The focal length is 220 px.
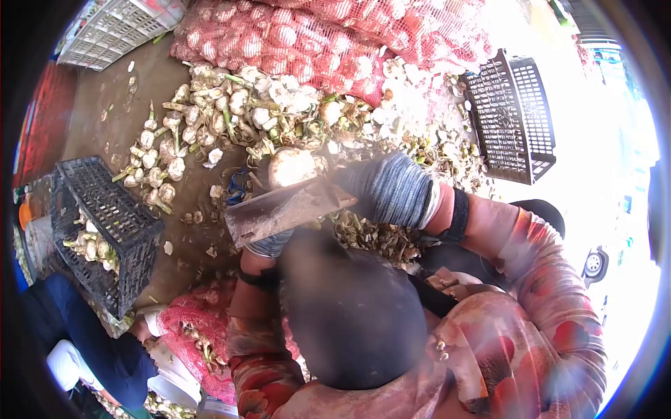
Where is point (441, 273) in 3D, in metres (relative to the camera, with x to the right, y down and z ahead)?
(0.184, 0.106, 0.338)

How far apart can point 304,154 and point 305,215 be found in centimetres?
8.3

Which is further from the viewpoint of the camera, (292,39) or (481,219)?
(292,39)

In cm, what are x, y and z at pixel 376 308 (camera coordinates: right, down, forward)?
(3.0, 7.1, 14.9)

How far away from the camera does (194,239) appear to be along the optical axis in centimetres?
51.4

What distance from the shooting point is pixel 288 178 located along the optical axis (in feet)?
0.86

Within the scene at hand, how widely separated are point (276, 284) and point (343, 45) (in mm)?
447

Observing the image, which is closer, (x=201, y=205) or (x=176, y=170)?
(x=176, y=170)

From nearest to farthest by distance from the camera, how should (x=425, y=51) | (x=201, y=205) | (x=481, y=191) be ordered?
(x=425, y=51), (x=201, y=205), (x=481, y=191)

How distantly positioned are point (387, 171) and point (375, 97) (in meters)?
0.32

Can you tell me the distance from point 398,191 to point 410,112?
37.5 cm

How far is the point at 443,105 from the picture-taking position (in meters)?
0.56

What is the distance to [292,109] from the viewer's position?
0.41 metres

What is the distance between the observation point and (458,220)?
0.23 metres

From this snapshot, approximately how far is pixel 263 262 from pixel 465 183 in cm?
64.8

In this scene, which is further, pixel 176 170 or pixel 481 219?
pixel 176 170

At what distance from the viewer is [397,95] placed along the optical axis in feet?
1.51

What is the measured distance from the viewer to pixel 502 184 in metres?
0.72

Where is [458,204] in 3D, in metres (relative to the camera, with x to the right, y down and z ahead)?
(0.147, -0.012, 0.233)

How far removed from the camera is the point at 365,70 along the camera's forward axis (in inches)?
14.64

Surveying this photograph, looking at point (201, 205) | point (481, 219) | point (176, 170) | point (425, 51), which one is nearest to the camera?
point (481, 219)

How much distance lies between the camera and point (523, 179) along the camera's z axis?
47.3 cm

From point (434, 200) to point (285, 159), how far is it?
19.1 centimetres
